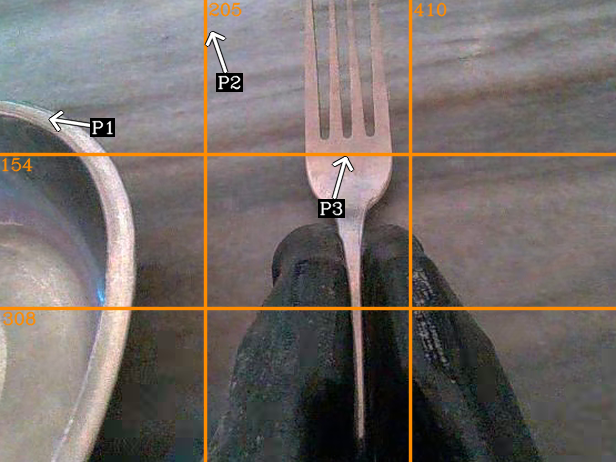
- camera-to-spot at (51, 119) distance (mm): 105
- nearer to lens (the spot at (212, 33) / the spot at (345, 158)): spot at (345, 158)
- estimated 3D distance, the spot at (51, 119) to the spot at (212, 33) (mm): 92
